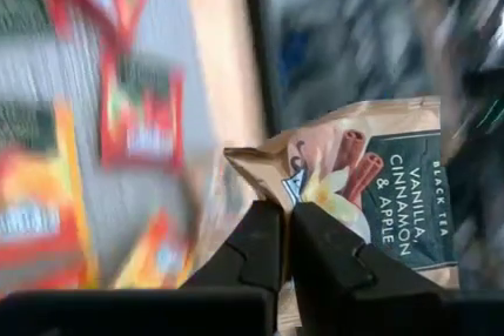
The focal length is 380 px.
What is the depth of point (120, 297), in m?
0.035
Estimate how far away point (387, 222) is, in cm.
11.4
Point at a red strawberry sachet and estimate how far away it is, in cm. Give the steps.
Position in the image: (142, 82)
Edges: (140, 162), (142, 54)
Span in the image = sqrt((142 - 140)^2 + (162 - 54)^2) = 108 px
Actual span: about 7.3 cm
Depth = focal length * actual span / span in the image = 380 * 7.3 / 108 = 25.7 cm
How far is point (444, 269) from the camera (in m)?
0.115
